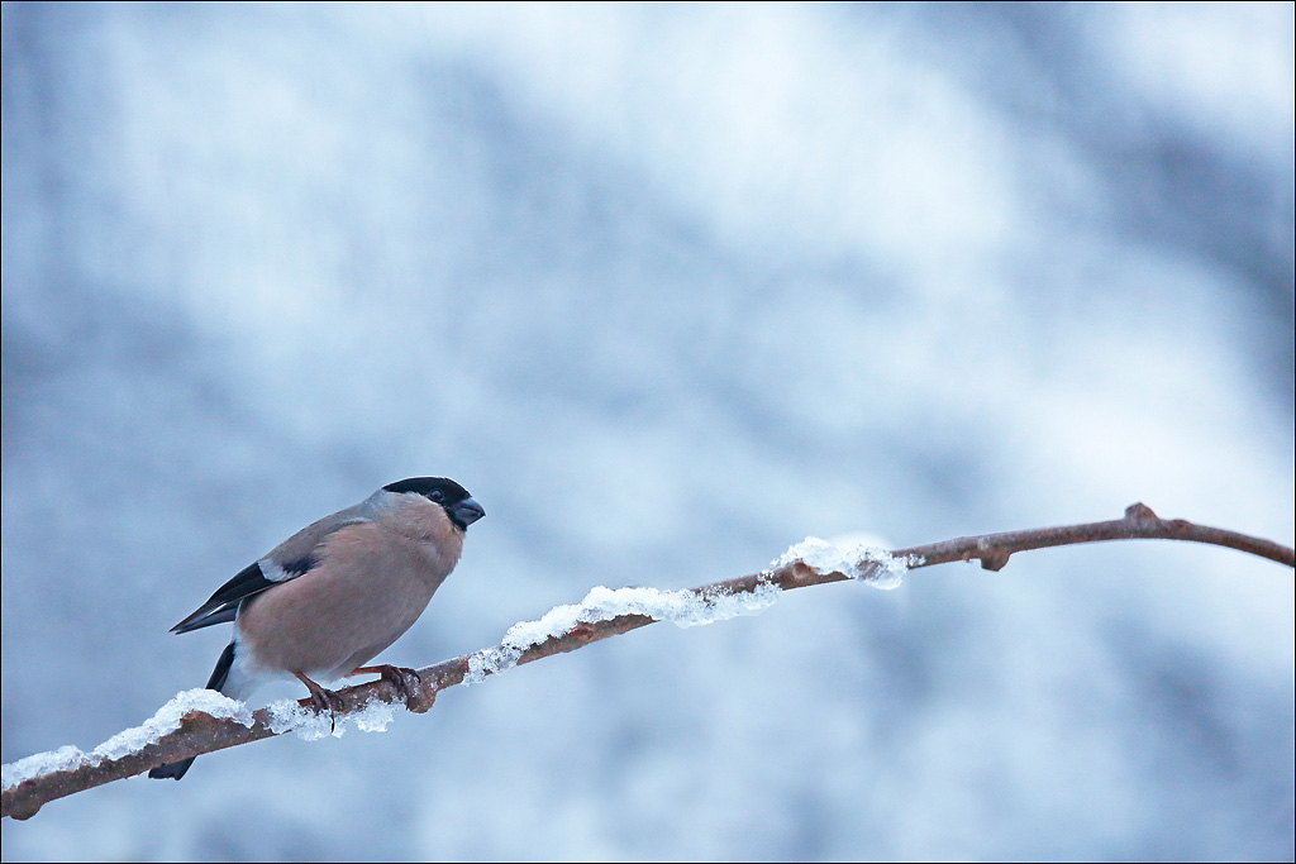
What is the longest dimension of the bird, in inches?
Probably 5.7 in.
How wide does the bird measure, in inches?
Best guess: 2.6 in.
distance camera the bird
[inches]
Roughly 18.8 in.
